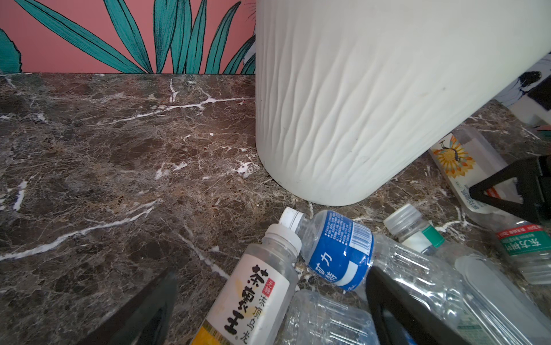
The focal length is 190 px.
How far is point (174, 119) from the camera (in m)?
0.33
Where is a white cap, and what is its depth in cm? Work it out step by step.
Location: (278, 233)
Opposite edges: (268, 227), (300, 249)
Span in the image = sqrt((300 - 268)^2 + (249 - 227)^2) = 39 px
True span ≈ 3.8 cm
Depth = focal length * true span / span in the image = 190 * 3.8 / 39 = 18.5 cm
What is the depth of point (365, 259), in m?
0.17
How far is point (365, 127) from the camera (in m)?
0.15
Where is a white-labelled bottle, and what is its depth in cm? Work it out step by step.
Location: (244, 319)
Opposite edges: (228, 280), (285, 312)
Span in the image = sqrt((285 - 228)^2 + (312 - 280)^2) = 65 px
True span ≈ 5.3 cm
Depth = focal length * true span / span in the image = 190 * 5.3 / 65 = 15.5 cm
